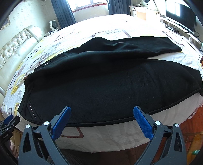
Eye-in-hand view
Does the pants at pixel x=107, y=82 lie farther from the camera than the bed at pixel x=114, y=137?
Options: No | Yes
Yes
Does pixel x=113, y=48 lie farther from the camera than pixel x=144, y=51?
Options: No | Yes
Yes
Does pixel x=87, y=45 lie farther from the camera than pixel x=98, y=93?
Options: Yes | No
Yes
